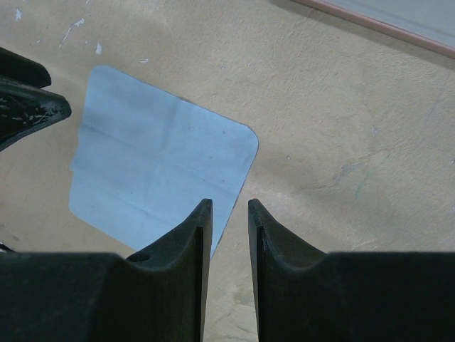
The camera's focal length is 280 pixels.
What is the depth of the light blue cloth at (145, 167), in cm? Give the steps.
True size ≈ 13.6 cm
Edge pixels: (79, 139), (233, 206)
Size in the image = √((233 − 79)² + (206 − 139)²) = 168 px
Distance from the camera = focal length × true size ÷ size in the image = 280 × 13.6 ÷ 168 = 22.7 cm
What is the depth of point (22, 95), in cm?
13.3
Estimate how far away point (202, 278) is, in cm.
9.4
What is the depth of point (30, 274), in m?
0.033
